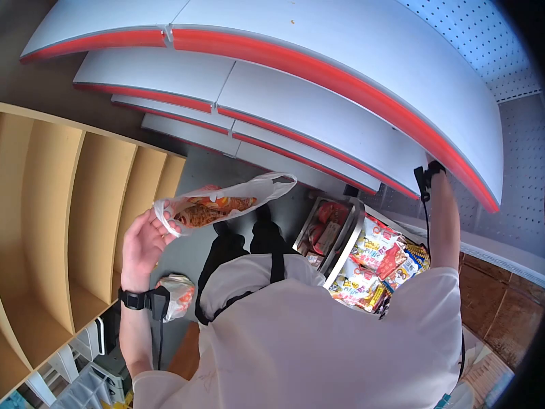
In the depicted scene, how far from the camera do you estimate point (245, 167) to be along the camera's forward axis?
55.95 inches

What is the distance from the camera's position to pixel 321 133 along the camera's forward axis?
1.796 ft

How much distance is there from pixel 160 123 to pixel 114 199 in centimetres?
71.2

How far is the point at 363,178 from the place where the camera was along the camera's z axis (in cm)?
83.9

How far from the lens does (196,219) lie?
83.2cm

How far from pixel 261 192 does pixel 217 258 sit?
1.085ft

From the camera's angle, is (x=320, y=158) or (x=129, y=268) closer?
(x=129, y=268)

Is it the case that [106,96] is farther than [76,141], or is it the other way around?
[106,96]

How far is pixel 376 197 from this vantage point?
105.2 cm

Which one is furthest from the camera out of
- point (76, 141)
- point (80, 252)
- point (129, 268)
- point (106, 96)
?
point (106, 96)

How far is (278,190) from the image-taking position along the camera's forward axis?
77.0 cm

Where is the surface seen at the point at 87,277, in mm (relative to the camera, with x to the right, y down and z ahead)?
(-899, 373, 680)

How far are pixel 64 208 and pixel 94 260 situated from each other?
433mm

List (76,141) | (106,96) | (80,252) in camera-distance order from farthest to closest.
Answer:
(106,96) → (80,252) → (76,141)

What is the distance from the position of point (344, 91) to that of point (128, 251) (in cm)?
41.3

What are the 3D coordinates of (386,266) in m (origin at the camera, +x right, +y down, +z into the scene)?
(0.431, 0.223, 0.670)

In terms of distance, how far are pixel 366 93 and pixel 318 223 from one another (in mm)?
1022

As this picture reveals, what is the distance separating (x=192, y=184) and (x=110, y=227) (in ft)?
2.54

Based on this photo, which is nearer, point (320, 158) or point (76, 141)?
point (76, 141)

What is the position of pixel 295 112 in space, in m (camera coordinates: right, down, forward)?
(0.068, -0.252, 0.536)

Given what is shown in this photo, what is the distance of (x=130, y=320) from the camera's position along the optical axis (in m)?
0.29

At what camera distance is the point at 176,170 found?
1300 millimetres

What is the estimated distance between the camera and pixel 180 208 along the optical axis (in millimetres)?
826
